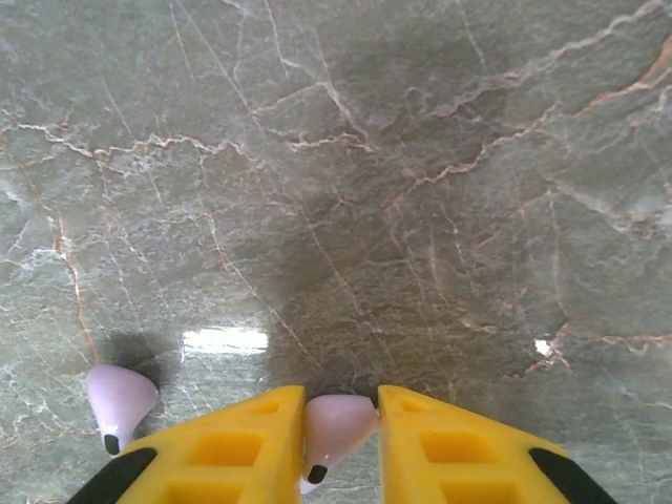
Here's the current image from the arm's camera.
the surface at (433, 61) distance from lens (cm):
6.8
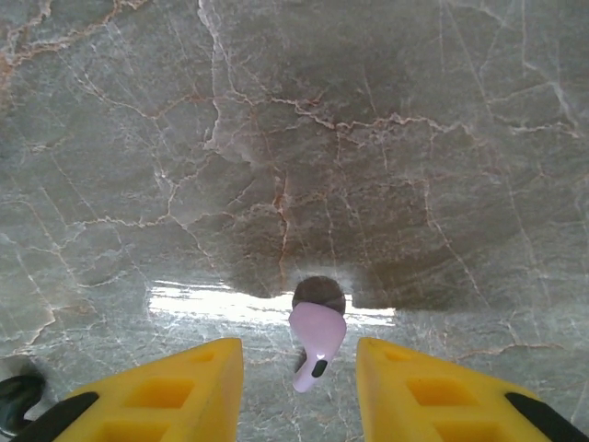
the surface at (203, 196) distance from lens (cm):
10.0
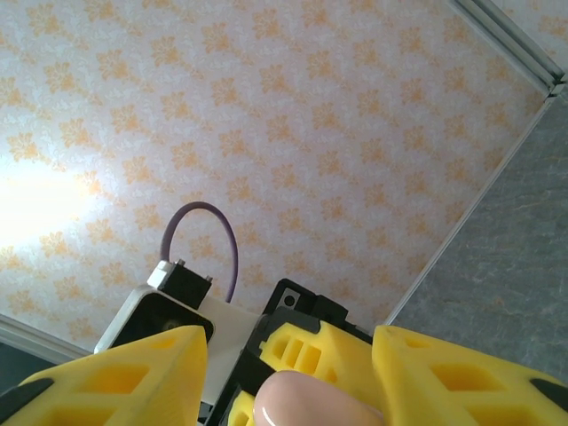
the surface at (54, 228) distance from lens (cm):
66.9
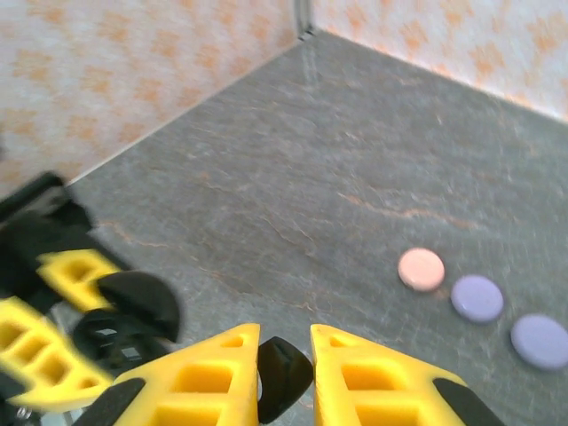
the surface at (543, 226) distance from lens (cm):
41.2
